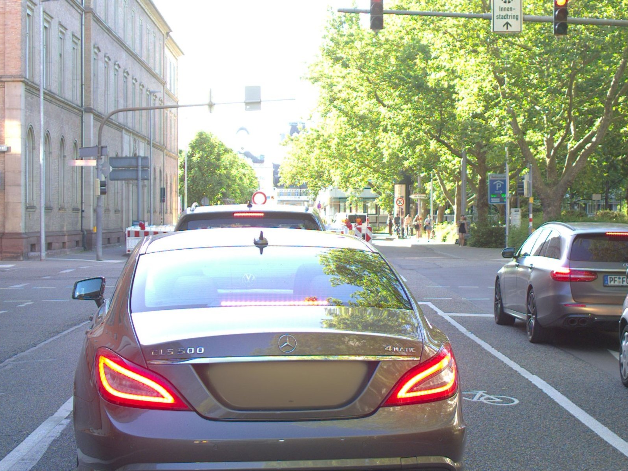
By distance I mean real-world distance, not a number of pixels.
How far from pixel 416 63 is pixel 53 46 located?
25.5 metres

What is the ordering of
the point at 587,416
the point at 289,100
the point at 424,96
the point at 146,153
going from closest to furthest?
1. the point at 587,416
2. the point at 289,100
3. the point at 424,96
4. the point at 146,153

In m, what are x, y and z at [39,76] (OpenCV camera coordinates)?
(-9.39, -5.41, 46.06)

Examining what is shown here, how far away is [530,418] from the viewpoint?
33.7ft

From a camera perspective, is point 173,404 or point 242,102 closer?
point 173,404

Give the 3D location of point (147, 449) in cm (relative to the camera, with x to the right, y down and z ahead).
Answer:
(-70, 89, 565)

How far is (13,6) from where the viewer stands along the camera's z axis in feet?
145

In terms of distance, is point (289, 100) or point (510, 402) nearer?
point (510, 402)

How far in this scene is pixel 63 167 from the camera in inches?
1964

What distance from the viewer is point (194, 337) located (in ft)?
18.5

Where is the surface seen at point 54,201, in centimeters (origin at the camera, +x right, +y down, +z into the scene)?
(-925, -120, 4789)

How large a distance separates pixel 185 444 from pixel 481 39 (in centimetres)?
4425

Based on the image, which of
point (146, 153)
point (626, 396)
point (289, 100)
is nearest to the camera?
point (626, 396)

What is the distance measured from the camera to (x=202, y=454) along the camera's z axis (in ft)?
18.4

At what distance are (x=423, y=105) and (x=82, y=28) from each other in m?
18.9

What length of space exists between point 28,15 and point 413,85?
1065 inches

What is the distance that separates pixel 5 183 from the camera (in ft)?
145

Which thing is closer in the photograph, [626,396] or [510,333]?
[626,396]

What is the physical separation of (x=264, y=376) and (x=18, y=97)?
3999 cm

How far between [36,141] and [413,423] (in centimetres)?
4007

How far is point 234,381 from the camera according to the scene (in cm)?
565

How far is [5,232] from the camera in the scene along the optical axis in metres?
44.4

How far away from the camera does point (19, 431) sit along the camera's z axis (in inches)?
384
